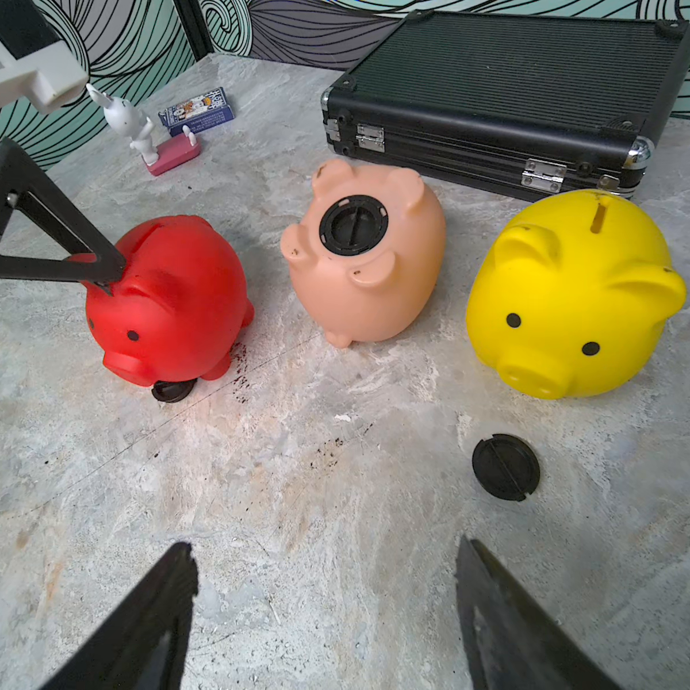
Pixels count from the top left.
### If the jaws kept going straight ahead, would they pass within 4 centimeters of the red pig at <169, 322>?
no

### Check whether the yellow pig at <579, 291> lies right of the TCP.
yes

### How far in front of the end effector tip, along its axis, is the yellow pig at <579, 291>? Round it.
I'd say 12 centimeters.

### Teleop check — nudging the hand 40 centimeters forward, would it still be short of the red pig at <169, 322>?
no

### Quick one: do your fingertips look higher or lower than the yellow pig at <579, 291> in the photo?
In the photo, the fingertips appear lower than the yellow pig at <579, 291>.

